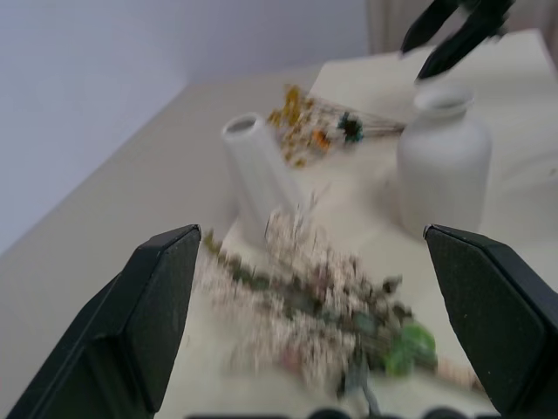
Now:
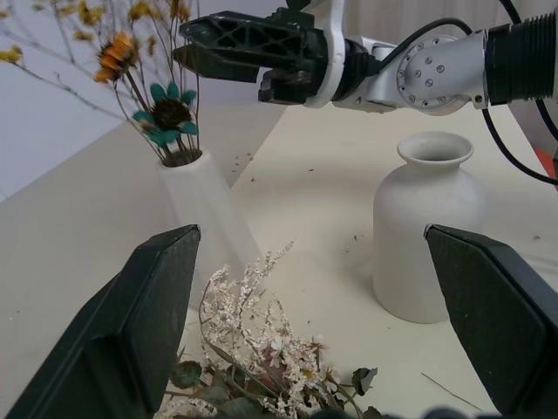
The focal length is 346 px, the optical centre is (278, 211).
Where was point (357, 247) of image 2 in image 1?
[389, 191]
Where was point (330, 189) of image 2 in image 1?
[364, 144]
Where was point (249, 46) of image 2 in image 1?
moved
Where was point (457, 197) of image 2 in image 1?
[463, 139]
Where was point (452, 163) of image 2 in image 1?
[456, 111]
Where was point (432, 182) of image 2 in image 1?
[442, 128]
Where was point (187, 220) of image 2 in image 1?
[248, 175]
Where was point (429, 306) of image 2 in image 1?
hidden
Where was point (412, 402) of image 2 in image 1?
[431, 303]
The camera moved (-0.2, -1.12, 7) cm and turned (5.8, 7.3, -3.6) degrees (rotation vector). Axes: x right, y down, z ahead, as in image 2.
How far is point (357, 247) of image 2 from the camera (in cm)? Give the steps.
Match in image 1: (389, 191)
Lens distortion: small
Corrected for the turn = (389, 191) rotated by (-5.8, -7.3, 3.6) degrees = (342, 232)
Parallax in x = 342 - 357 = -15 px
Pixels from centre = 342 - 278 = 64 px
Depth = (focal length * move right - pixels from centre * move ahead) / parallax = (346 * (-0.2) - 64 * 7) / (-15) = (-69.2 - 448) / (-15) = -517.2 / (-15) = 34.5 cm
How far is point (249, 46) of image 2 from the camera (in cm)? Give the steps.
Match in image 1: it moved, so can't triangulate
Depth ~ 21.7 cm
